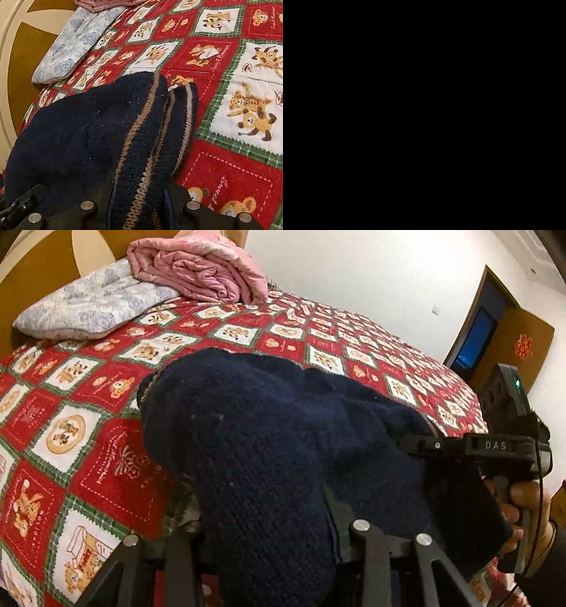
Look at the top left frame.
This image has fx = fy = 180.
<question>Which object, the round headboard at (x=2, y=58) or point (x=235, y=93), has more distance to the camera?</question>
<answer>The round headboard at (x=2, y=58) lies farther out.</answer>
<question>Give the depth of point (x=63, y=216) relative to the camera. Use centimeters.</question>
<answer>It's 6 centimeters away.</answer>
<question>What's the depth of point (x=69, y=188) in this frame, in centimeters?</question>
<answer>Roughly 13 centimeters from the viewpoint.</answer>
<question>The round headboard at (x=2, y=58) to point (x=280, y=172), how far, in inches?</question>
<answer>About 36 inches.</answer>
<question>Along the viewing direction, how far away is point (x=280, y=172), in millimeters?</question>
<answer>I'd say 94 millimeters.</answer>
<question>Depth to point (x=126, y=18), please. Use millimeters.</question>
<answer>513 millimeters, roughly.</answer>
